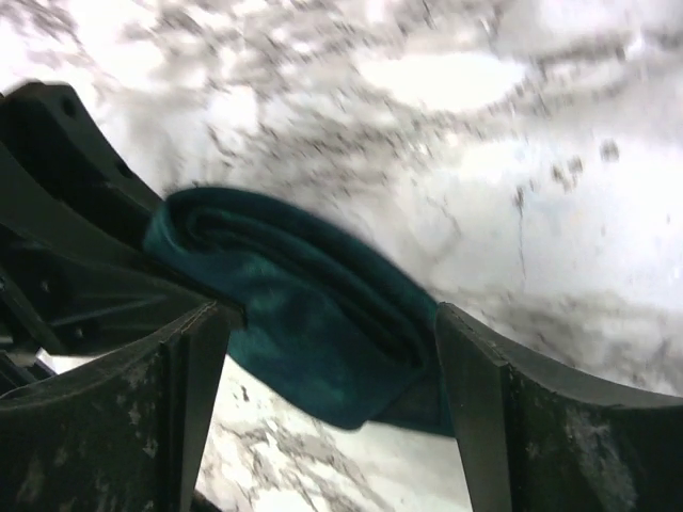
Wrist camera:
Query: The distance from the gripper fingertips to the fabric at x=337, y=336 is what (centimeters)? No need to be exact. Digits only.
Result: 4
